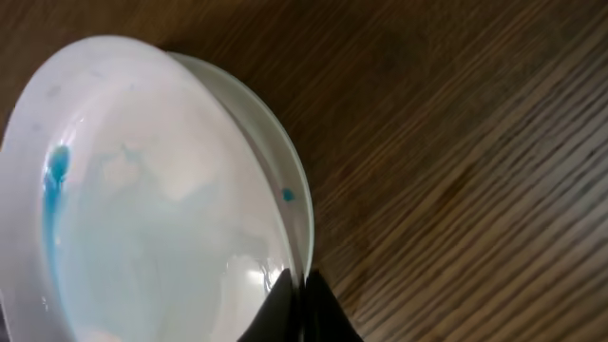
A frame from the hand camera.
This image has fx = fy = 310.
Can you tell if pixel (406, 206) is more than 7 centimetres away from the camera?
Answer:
Yes
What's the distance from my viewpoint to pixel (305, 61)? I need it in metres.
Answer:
About 0.164 metres
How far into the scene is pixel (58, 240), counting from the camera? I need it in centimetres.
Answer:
About 17.4 centimetres
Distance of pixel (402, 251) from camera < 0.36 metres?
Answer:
Yes
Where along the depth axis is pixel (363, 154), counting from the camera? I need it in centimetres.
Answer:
About 16.1 centimetres
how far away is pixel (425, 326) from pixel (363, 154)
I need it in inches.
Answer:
About 3.8 inches
